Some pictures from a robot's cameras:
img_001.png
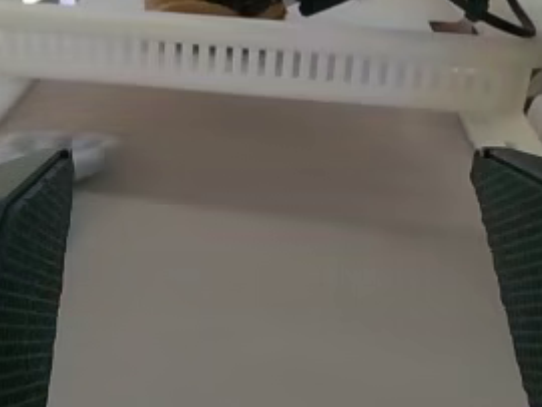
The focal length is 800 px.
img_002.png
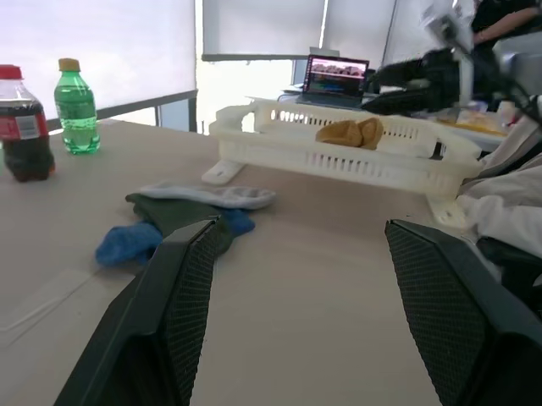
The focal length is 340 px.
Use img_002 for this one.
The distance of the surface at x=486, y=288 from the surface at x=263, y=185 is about 0.469 meters.
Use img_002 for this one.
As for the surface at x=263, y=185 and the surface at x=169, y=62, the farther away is the surface at x=169, y=62.
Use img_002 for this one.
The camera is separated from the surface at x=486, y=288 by 0.063 meters.
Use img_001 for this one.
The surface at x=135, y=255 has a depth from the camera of 0.395 meters.
